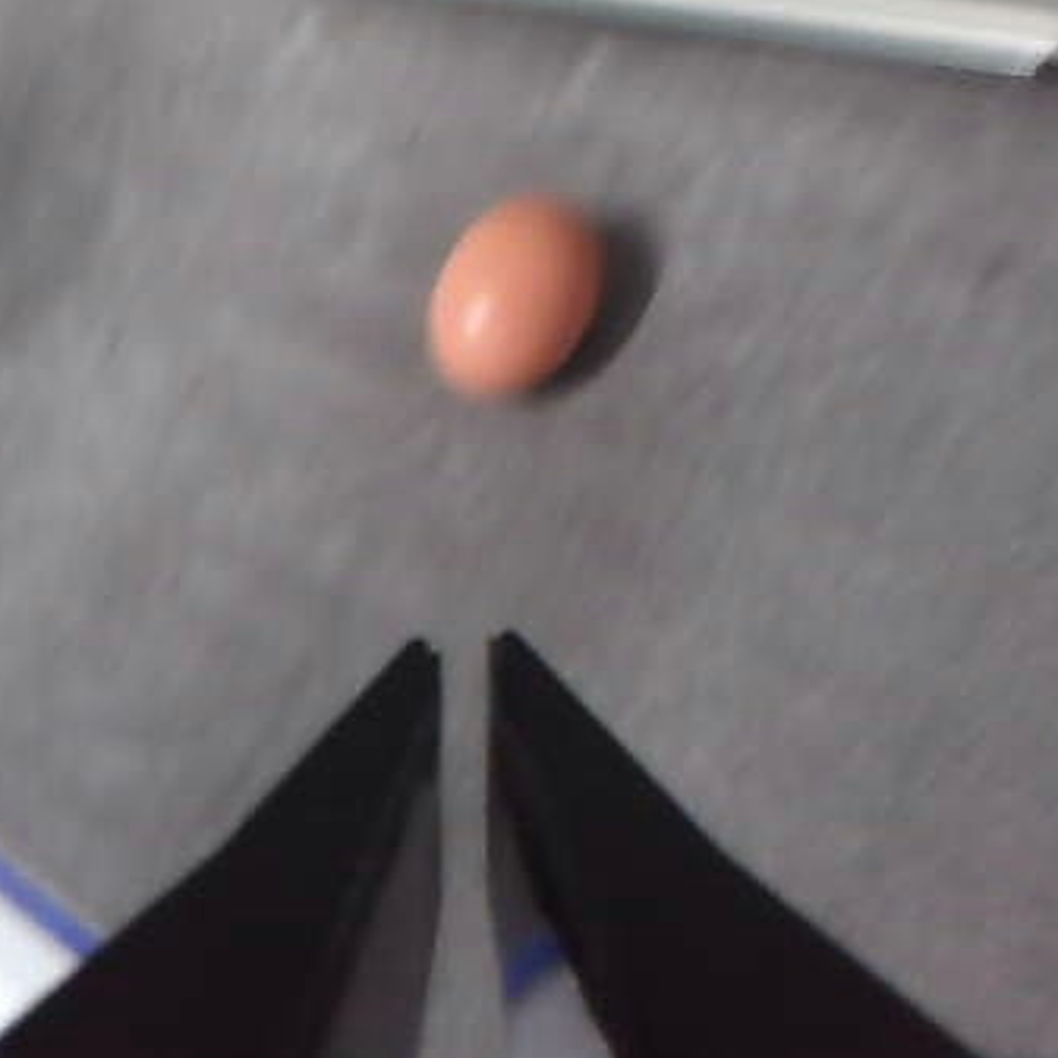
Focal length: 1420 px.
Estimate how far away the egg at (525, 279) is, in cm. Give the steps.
Actual span ≈ 6.1 cm
Endpoints: (466, 396), (564, 202)
Span in the image = √((564 − 466)² + (396 − 202)²) = 217 px
Depth = focal length × actual span / span in the image = 1420 × 6.1 / 217 = 39.9 cm
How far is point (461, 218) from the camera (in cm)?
44.3
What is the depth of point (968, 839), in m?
0.300
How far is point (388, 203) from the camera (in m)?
0.460
